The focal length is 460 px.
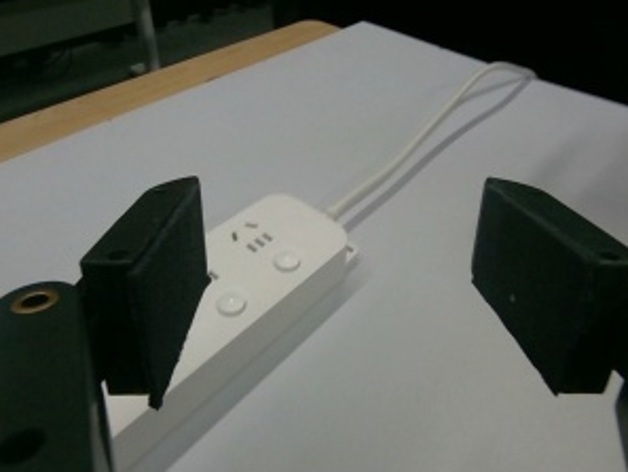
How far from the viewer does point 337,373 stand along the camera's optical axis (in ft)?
0.811

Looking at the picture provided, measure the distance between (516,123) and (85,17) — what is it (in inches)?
63.11

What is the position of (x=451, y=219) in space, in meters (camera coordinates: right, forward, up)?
(0.103, 0.345, 0.013)

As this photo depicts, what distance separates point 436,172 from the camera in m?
0.388

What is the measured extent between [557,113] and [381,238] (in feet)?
0.940

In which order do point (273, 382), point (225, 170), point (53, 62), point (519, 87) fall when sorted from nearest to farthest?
point (273, 382) → point (225, 170) → point (519, 87) → point (53, 62)

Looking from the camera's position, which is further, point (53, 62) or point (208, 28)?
point (208, 28)

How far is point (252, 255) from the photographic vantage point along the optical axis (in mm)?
266

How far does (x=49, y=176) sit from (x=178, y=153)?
3.98 inches

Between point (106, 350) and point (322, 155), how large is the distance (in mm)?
336

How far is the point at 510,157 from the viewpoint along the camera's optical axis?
0.411m

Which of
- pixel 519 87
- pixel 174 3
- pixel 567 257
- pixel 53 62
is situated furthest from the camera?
pixel 174 3

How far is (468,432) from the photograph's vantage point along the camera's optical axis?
228 mm

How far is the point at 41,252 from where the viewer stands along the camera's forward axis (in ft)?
0.982

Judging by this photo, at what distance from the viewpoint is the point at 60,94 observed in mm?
1850

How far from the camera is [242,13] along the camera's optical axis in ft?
8.360

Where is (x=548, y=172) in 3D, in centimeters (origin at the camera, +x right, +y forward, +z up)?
(20.3, 39.7, 5.5)

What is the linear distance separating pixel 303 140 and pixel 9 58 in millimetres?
1943

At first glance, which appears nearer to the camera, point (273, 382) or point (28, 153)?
point (273, 382)

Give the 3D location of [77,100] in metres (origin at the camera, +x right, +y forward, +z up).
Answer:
(-0.242, 0.463, 0.138)

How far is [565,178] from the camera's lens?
39.1 cm

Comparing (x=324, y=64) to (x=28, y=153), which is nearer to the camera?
(x=28, y=153)

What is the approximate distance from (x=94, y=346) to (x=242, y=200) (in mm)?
277
